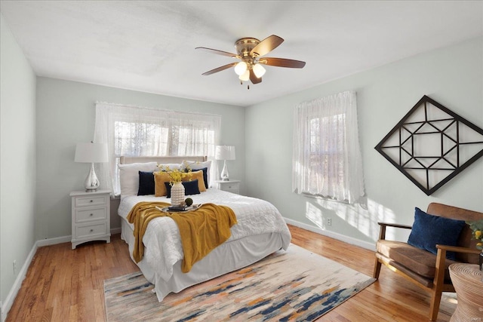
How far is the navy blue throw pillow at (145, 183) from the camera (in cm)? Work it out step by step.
Edge pixels: (146, 171), (146, 195)
Real size: about 38.1 cm
Size in pixels = 195 - 171 = 24 px
Focal length: about 240 px
Distance = focal length * real size / size in pixels = 240 * 38.1 / 24 = 381.0 cm
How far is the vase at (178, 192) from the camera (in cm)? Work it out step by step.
Edge pixels: (177, 182), (178, 206)
Real size: about 30.0 cm
Size in pixels = sqrt((178 - 177)^2 + (206 - 182)^2) = 24 px
Distance = focal length * real size / size in pixels = 240 * 30.0 / 24 = 300.0 cm
